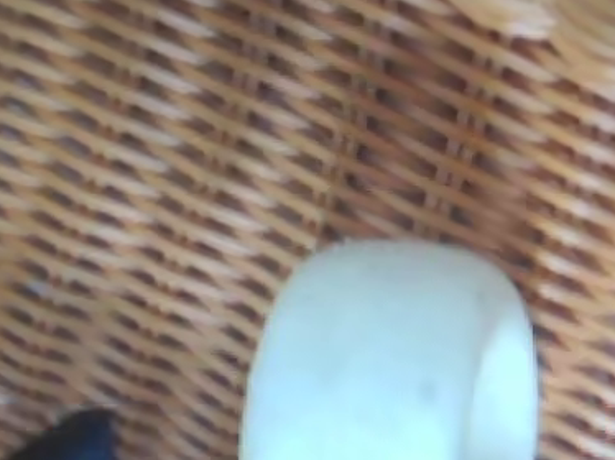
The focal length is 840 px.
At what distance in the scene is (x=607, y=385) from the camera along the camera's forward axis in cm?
15.0

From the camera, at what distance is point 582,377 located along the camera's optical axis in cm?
15.1

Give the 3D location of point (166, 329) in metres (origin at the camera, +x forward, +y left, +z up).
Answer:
(0.167, 0.027, -0.020)

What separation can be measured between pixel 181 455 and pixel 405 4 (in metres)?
0.10

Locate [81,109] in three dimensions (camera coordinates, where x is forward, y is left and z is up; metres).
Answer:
(0.159, 0.041, 0.022)

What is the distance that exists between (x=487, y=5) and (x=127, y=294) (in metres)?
0.09

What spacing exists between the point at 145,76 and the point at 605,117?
81 mm

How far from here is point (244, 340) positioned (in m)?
0.16

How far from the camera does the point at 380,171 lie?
150 millimetres

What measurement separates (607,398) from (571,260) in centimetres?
2.7

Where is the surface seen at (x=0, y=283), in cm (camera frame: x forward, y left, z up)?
(17.3, 6.0, -1.1)

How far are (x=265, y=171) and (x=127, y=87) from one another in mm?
29

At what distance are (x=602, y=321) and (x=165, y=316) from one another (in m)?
0.08

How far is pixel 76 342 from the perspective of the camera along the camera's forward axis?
17.2cm

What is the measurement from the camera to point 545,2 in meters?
0.12

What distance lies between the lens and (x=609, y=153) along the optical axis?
0.14 meters

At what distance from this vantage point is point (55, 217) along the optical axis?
0.17m

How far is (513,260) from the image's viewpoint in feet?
0.49
